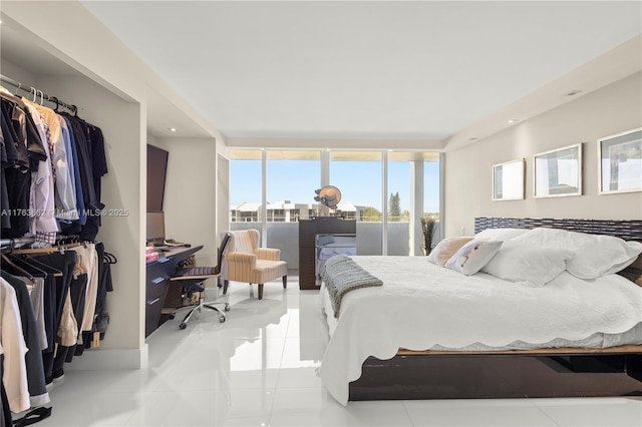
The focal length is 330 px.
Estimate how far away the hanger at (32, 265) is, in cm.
208.4
